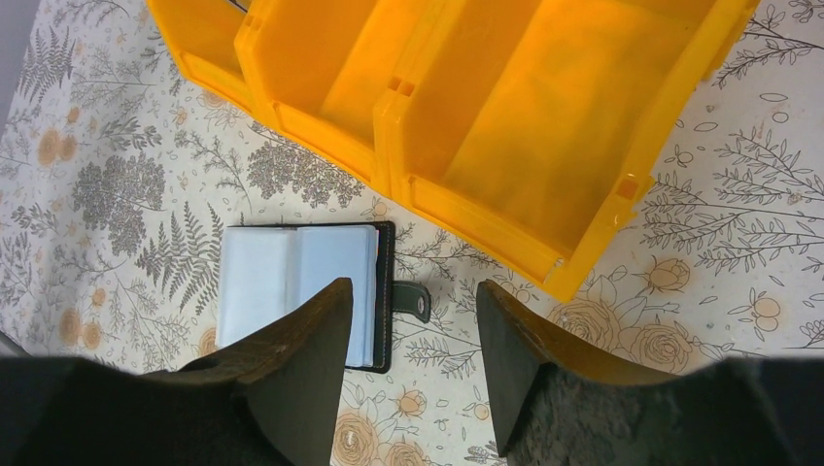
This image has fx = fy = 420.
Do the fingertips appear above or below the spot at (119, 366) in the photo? above
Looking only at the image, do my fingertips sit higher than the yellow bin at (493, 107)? no
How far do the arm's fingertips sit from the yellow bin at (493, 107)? 17.0 centimeters
